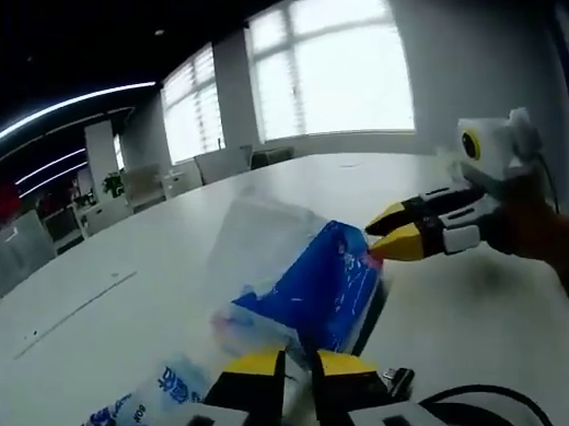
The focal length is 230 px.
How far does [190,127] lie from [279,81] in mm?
1934

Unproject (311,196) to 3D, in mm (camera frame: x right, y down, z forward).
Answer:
(63, -40, 546)

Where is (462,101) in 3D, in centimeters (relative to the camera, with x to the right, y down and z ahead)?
(138.0, -98.0, 129.7)

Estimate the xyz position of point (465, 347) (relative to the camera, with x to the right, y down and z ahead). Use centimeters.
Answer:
(13.0, 9.3, 10.6)

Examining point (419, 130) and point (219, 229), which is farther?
point (419, 130)

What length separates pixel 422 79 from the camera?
1449 mm

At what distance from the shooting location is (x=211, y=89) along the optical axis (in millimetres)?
3007

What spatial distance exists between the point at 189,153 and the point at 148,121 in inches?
70.32

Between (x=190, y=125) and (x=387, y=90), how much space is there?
10.198 feet

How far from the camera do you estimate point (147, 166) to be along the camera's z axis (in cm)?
221.7

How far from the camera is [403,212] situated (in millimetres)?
204

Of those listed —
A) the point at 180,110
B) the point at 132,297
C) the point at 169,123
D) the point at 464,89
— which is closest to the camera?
the point at 132,297

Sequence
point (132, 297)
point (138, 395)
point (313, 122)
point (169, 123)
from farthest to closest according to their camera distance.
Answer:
point (169, 123)
point (313, 122)
point (132, 297)
point (138, 395)

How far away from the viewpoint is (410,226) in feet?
0.538

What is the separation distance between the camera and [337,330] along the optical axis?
13.2cm

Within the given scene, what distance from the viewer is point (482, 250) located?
0.698 ft

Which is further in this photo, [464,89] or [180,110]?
[180,110]

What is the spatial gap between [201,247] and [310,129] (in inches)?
87.50

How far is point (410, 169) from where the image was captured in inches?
29.46

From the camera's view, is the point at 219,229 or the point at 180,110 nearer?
the point at 219,229

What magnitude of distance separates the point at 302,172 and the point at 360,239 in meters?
0.740

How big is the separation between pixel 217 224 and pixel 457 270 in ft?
1.371

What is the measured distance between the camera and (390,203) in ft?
1.374
